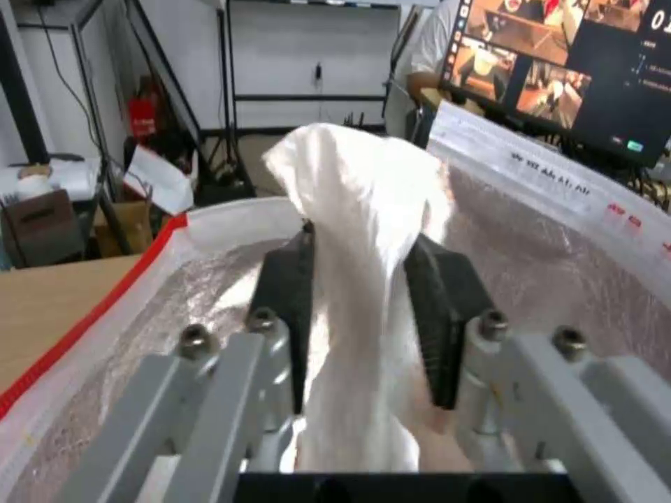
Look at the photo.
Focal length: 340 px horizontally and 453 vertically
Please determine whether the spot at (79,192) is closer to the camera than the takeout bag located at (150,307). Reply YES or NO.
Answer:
NO
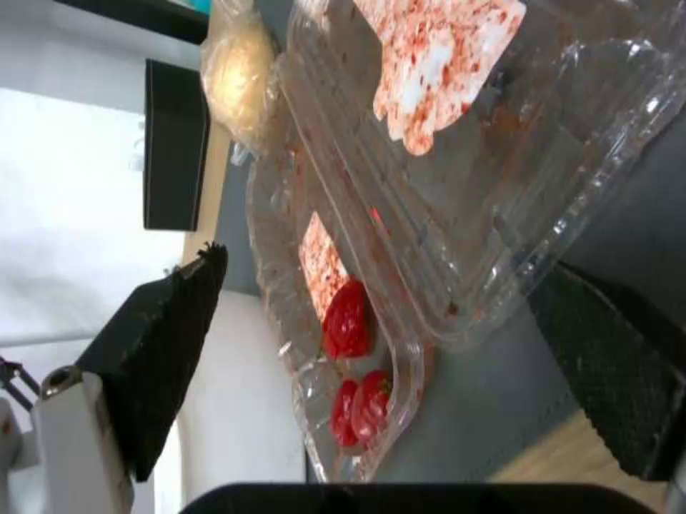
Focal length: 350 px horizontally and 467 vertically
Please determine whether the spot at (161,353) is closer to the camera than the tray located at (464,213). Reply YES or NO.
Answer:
YES
